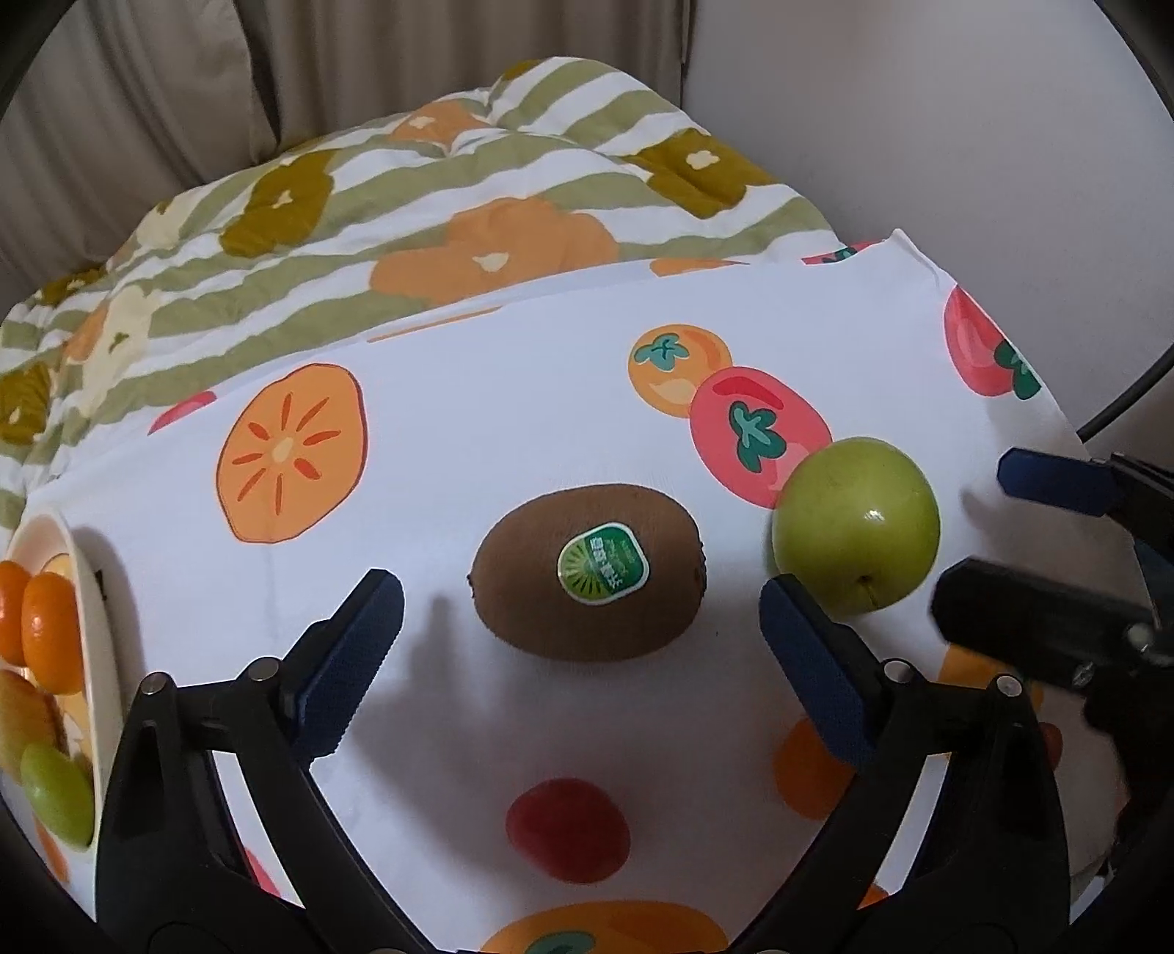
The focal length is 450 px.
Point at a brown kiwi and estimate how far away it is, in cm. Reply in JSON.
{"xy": [585, 574], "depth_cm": 10.3}
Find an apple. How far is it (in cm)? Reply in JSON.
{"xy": [858, 525], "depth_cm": 10.2}
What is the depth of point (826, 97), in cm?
54.6
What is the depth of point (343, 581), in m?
0.136
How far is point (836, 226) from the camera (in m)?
0.693
